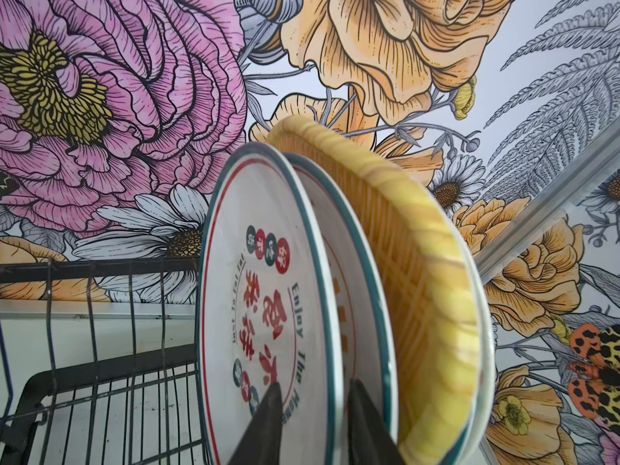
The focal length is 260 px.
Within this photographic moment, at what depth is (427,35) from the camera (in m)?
0.29

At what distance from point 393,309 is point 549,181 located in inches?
21.82

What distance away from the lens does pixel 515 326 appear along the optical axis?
50.6 centimetres

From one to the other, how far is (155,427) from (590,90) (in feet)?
2.35

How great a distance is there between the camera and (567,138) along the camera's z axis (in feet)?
1.33

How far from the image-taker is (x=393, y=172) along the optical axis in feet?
0.31

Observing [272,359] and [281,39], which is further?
[281,39]

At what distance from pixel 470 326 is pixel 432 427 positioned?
0.105 feet

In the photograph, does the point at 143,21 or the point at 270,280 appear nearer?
the point at 270,280

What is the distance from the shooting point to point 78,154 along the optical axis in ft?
0.96

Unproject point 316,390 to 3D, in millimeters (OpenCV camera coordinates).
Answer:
(3, 56, 95)

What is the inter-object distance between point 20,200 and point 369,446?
439 mm

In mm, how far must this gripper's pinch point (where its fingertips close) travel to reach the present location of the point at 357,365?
19

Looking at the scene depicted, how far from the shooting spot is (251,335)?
0.539ft

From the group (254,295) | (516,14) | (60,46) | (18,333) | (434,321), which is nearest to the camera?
(434,321)

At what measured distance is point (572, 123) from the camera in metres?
0.39

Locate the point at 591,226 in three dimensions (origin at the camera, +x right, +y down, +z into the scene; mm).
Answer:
(470, -9, 426)

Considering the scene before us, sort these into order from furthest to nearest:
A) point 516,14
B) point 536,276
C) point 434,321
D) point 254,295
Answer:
point 536,276 → point 516,14 → point 254,295 → point 434,321

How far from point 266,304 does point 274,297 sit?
0.01 m

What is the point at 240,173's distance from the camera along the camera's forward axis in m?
0.16

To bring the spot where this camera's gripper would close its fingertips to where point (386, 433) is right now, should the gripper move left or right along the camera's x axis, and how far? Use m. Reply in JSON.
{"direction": "right", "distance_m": 0.020}

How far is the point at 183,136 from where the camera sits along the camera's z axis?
0.993ft

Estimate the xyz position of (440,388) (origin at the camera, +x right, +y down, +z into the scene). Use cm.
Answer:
(3.8, 4.2, 7.2)

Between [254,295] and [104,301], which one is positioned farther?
[104,301]

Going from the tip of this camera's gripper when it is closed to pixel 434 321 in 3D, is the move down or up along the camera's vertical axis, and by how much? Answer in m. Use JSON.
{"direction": "up", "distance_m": 0.031}

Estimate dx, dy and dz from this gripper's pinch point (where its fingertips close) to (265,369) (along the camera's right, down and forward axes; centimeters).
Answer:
(-2.6, 1.9, 5.5)

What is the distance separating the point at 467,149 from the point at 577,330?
0.34 meters
